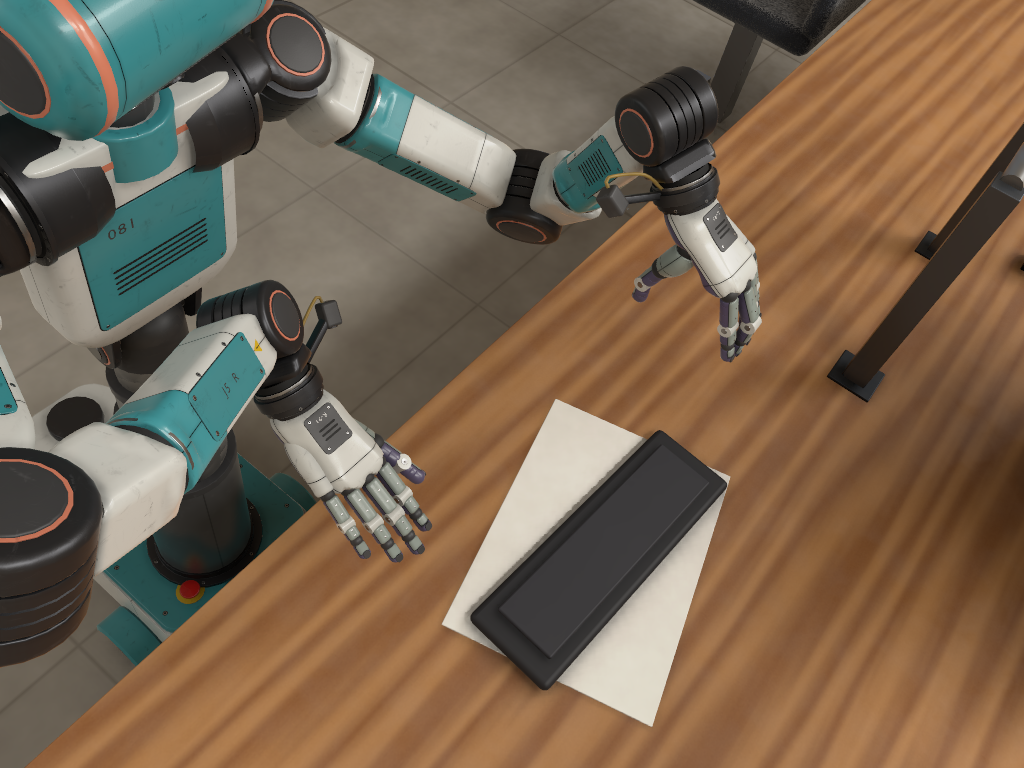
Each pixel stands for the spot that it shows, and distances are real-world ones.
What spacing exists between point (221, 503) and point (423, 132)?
0.694 metres

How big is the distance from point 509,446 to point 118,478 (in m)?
0.649

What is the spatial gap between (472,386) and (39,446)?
0.931 m

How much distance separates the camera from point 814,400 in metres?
1.265

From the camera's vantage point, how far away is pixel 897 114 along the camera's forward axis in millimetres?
1750

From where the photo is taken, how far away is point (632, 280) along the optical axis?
53.22 inches

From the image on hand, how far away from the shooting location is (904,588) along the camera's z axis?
3.618ft

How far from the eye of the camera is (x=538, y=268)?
2369 mm

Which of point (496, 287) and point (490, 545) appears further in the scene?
point (496, 287)

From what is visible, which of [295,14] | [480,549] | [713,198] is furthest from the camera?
[480,549]

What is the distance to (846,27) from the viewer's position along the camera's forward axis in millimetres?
1925

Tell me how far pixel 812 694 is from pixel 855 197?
37.21 inches

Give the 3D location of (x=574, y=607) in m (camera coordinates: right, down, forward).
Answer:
(0.072, 0.258, 0.987)

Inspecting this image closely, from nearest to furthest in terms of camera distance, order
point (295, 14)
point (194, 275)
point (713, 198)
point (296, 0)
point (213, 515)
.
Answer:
point (713, 198) → point (295, 14) → point (194, 275) → point (213, 515) → point (296, 0)

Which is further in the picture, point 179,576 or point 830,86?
point 830,86

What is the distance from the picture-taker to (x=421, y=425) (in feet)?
3.716

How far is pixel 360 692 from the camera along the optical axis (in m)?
0.923

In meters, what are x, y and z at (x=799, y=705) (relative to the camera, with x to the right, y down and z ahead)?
(0.333, 0.372, 0.990)

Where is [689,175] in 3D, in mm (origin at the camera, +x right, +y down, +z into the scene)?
(164, -193, 793)

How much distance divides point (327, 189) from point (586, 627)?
1767 millimetres

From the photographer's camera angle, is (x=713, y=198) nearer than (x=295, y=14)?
Yes

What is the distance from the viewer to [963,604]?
1103 millimetres

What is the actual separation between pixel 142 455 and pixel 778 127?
1.442m
